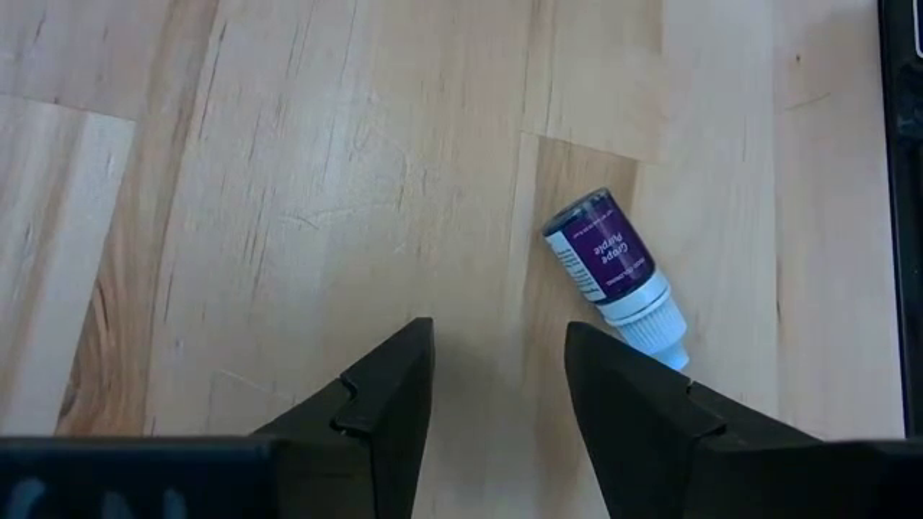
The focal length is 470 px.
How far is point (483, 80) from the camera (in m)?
0.12
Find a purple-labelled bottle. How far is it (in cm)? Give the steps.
Location: (616, 274)
Endpoints: (596, 306), (656, 267)
Size in pixels = sqrt((656 - 596)^2 + (306 - 267)^2) = 72 px
Physical size ≈ 1.7 cm
Distance from the camera = focal length * physical size / size in pixels = 470 * 1.7 / 72 = 11.1 cm
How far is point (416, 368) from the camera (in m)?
0.08
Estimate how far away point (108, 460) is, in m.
0.03
